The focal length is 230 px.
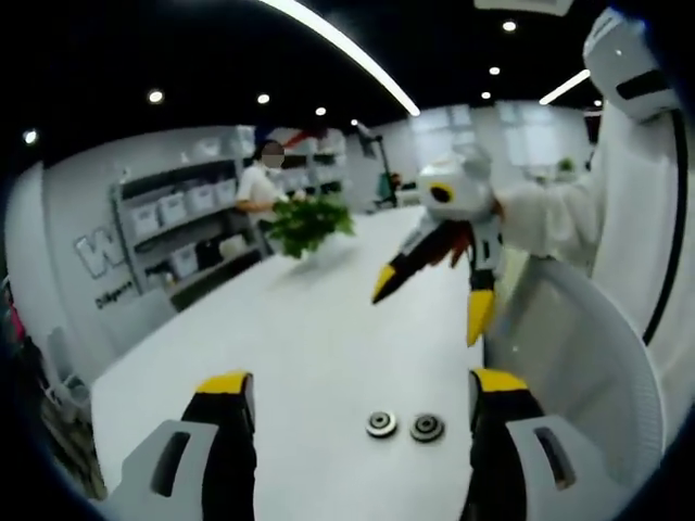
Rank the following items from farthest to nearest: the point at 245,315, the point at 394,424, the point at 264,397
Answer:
the point at 245,315 → the point at 264,397 → the point at 394,424

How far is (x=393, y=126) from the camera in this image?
465.7 centimetres

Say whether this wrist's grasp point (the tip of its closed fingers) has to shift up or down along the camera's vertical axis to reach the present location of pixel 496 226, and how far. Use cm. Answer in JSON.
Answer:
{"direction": "up", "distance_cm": 10.1}

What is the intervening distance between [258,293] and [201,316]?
27.6 cm

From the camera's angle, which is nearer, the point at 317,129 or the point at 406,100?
the point at 406,100

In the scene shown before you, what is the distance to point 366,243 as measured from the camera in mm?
1144

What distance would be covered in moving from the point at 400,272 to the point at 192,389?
53.0 centimetres

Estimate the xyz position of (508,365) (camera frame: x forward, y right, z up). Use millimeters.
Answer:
(273, 234, -151)

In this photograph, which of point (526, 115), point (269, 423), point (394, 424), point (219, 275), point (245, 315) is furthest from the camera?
point (526, 115)

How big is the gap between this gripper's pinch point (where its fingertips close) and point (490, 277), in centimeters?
15.5

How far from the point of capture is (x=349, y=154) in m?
5.191

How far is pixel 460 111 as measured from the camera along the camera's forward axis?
12.522ft

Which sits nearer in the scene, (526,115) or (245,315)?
(245,315)

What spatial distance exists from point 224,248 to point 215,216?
0.590m

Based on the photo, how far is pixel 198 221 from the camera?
228.2 cm

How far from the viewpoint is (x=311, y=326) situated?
1.845 ft

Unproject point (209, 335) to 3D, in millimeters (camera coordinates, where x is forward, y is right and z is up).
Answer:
(613, -474, -223)

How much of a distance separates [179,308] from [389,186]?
2614 mm

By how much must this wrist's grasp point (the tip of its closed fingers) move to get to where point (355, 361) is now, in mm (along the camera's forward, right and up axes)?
(294, -4, -121)

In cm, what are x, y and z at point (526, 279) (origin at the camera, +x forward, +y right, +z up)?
(30.3, 27.8, -2.1)

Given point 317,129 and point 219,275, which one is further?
point 317,129

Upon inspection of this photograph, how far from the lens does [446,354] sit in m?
0.364

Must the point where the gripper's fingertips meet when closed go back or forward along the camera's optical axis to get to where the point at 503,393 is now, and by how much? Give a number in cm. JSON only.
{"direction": "back", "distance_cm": 4.3}

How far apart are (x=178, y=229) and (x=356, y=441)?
280.4 cm

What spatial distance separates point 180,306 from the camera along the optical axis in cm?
203.3

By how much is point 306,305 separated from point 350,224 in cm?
42.1

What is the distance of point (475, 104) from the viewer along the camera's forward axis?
359.7cm
